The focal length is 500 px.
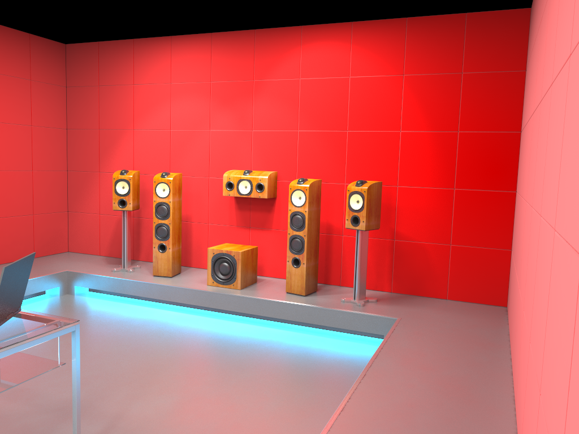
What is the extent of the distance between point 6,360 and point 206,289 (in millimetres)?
2365

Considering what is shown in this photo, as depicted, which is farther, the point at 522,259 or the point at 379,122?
the point at 379,122

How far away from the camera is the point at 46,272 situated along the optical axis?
508 centimetres

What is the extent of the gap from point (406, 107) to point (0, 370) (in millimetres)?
3679

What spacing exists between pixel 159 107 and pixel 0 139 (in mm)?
1666

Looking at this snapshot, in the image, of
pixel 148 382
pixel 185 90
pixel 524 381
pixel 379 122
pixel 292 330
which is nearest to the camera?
pixel 524 381

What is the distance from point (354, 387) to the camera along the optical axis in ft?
8.70

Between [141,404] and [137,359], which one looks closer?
[141,404]

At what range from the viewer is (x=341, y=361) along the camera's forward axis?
144 inches

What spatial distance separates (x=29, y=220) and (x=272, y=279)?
2882mm

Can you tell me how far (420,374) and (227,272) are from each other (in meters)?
2.27

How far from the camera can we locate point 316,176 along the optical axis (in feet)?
16.1

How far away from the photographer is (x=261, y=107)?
5056 mm

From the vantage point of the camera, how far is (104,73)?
577 centimetres

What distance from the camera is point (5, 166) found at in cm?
533

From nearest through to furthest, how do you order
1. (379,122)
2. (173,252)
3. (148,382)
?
(148,382) → (379,122) → (173,252)

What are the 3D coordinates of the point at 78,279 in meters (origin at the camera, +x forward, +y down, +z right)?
(5.13, 0.64, -2.16)

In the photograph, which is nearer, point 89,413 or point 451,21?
point 89,413

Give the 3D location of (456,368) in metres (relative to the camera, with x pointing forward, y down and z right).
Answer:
(2.96, 0.90, 0.99)

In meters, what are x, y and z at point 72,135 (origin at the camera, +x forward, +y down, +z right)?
(6.02, -0.98, -2.61)

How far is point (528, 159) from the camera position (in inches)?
115

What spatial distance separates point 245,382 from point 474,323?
1.83 m

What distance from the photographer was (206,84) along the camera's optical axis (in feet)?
17.3
